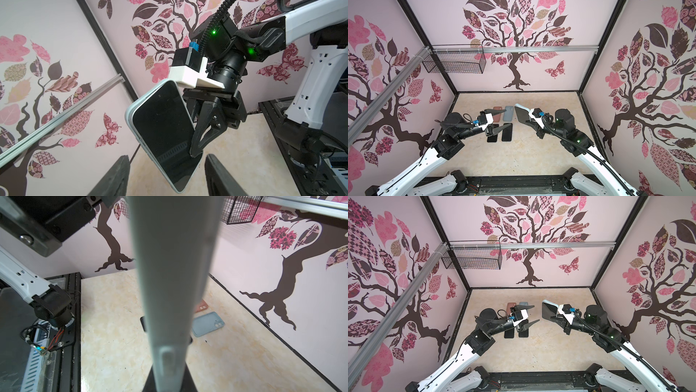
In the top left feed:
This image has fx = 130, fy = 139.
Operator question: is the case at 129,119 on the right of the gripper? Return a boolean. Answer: False
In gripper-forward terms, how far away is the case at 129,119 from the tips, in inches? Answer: 1.7 inches
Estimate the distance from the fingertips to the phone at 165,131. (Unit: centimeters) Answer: 6.6 centimeters
